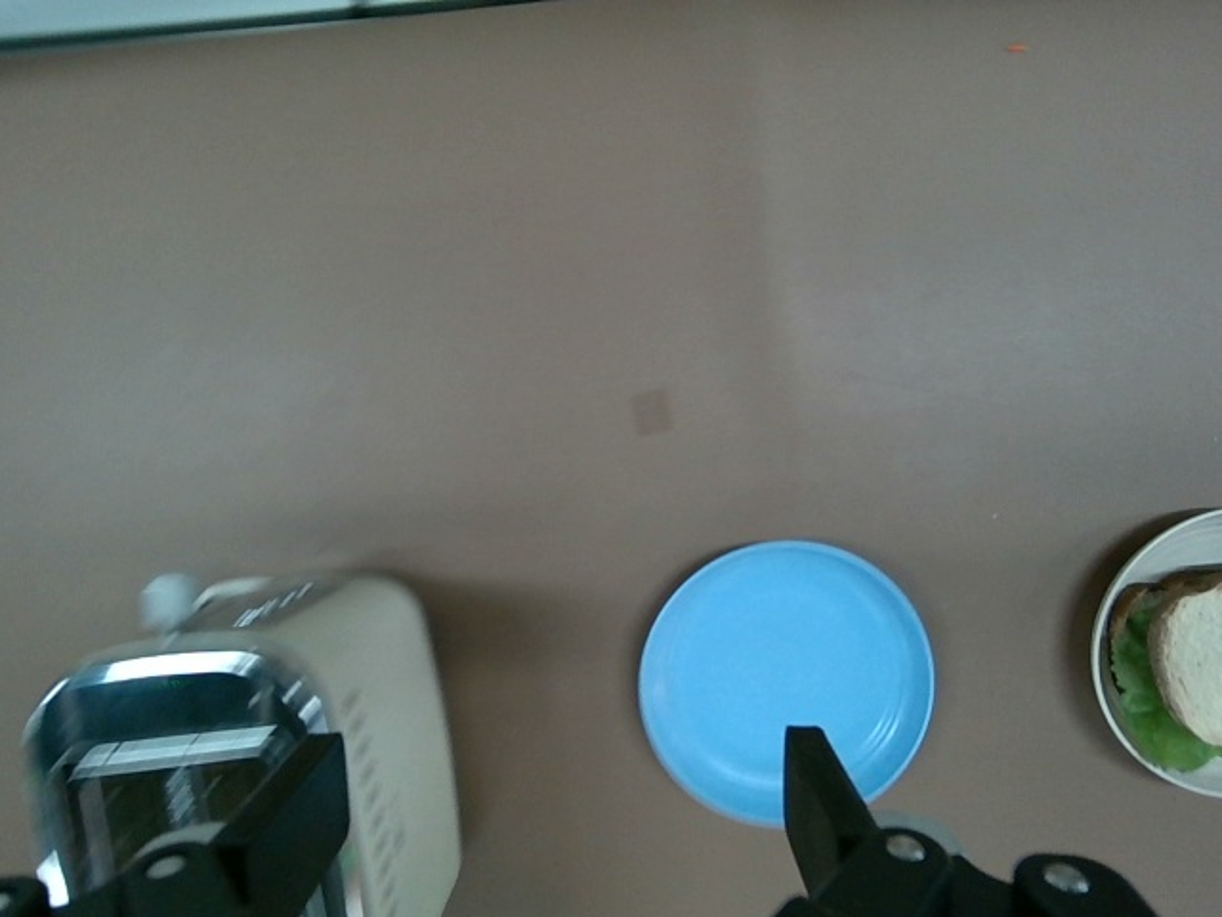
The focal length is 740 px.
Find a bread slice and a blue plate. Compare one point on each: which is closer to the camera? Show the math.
Bread slice: pixel (1186, 631), depth ~ 46.0 cm
Blue plate: pixel (787, 631), depth ~ 51.3 cm
Depths: 46.0 < 51.3
Answer: bread slice
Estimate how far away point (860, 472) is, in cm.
51.1
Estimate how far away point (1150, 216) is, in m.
0.491
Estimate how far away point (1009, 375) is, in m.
0.502
